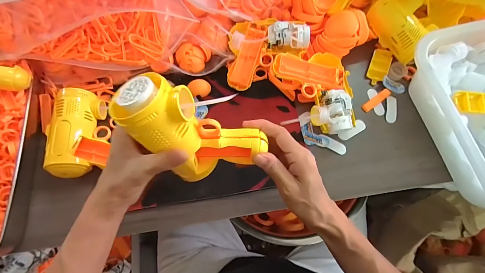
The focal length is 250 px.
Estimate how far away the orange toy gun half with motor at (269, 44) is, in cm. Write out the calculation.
Edge pixels: (228, 43), (309, 43)
Physical span ~ 14.1 cm
Span in pixels = 309 - 228 = 81 px
Depth = focal length * physical span / span in pixels = 250 * 14.1 / 81 = 43.5 cm
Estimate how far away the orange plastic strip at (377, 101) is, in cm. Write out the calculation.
Edge pixels: (362, 110), (389, 90)
Physical span ~ 5.8 cm
Span in pixels = sqrt((389 - 362)**2 + (110 - 90)**2) = 34 px
Depth = focal length * physical span / span in pixels = 250 * 5.8 / 34 = 42.6 cm
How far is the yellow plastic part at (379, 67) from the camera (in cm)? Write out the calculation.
Edge pixels: (385, 49), (373, 85)
Physical span ~ 6.8 cm
Span in pixels = sqrt((385 - 373)**2 + (85 - 49)**2) = 38 px
Depth = focal length * physical span / span in pixels = 250 * 6.8 / 38 = 44.7 cm
